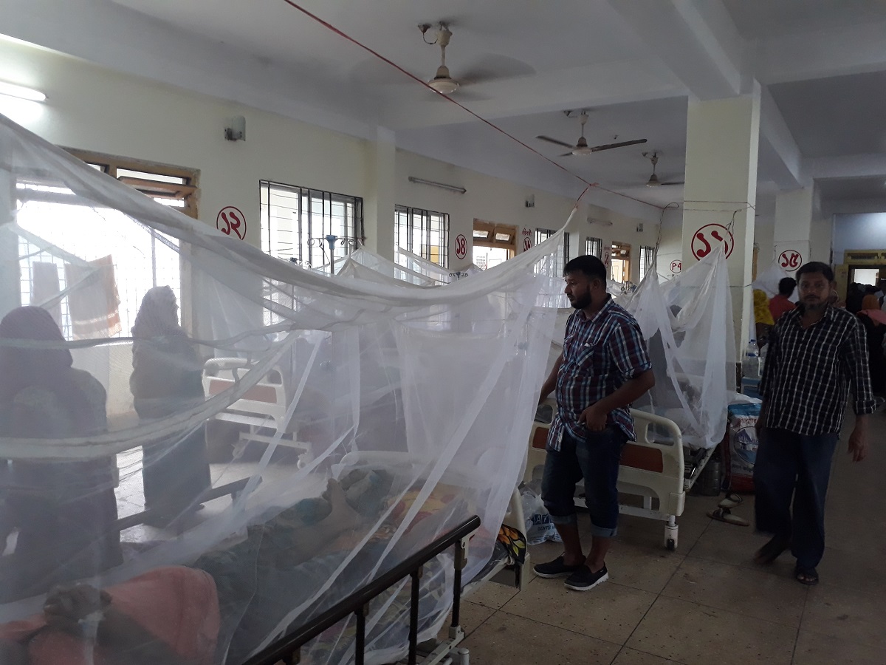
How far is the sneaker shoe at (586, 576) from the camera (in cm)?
352.3
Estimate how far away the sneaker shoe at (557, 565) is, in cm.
365.2
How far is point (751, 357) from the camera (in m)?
5.63
